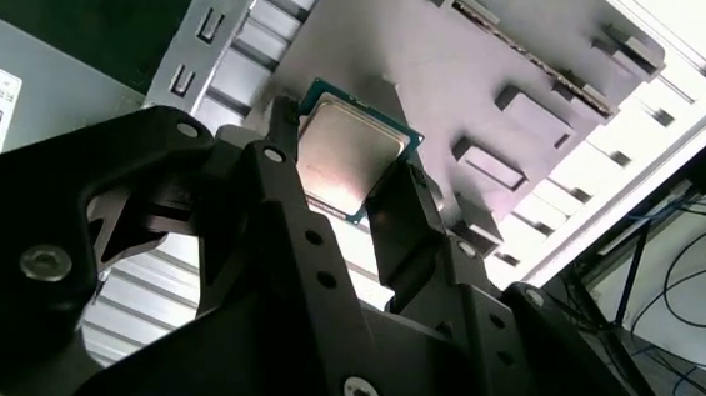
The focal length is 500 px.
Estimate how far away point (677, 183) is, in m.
1.093
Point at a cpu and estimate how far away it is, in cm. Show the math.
Location: (354, 140)
Endpoints: (315, 200), (369, 106)
Apparent size = √((369 - 315)² + (200 - 106)²) = 108 px
Real size ≈ 3.3 cm
Depth = focal length · real size / apparent size = 500 · 3.3 / 108 = 15.3 cm
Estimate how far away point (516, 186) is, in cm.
37.0
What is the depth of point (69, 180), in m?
0.081
